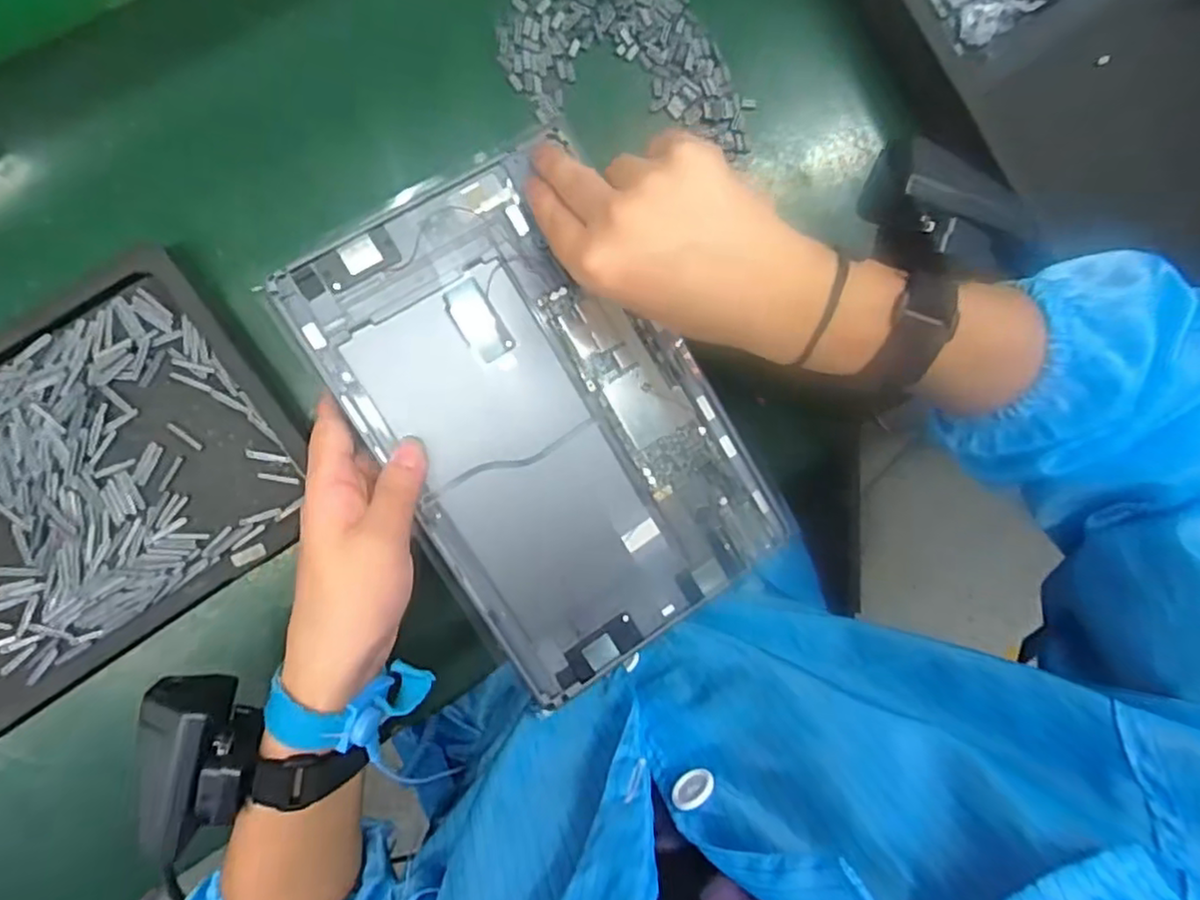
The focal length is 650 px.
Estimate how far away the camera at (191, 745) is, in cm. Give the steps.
Edge pixels: (172, 675), (175, 864)
True size ~ 8.0 cm
Size in pixels = sqrt((175 - 172)**2 + (864 - 675)**2) = 189 px
Depth = focal length * true size / size in pixels = 650 * 8.0 / 189 = 27.5 cm
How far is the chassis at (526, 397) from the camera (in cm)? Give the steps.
Edge pixels: (394, 203), (669, 625)
True size ~ 26.0 cm
Size in pixels = sqrt((669 - 394)**2 + (625 - 203)**2) = 504 px
Depth = focal length * true size / size in pixels = 650 * 26.0 / 504 = 33.5 cm
